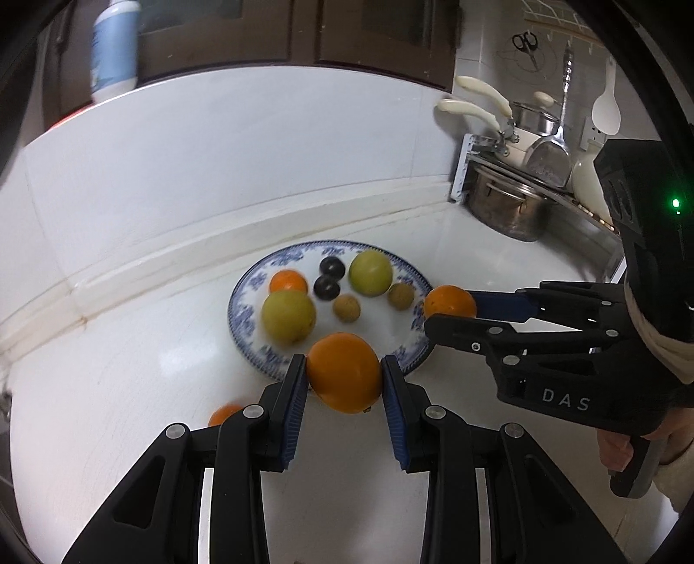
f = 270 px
the point at (499, 207) z distance from camera: 0.425 meters.
nearer the camera, the point at (139, 444) or the point at (260, 426): The point at (260, 426).
dist the point at (211, 218) to the point at (260, 426): 0.299 meters.
closer: the point at (338, 211) or the point at (211, 218): The point at (211, 218).
the point at (417, 227) range from camera: 0.429 meters.
viewer distance to the point at (395, 425): 0.081 meters.
Euclidean distance the point at (499, 207) to the point at (338, 211): 0.308 meters.
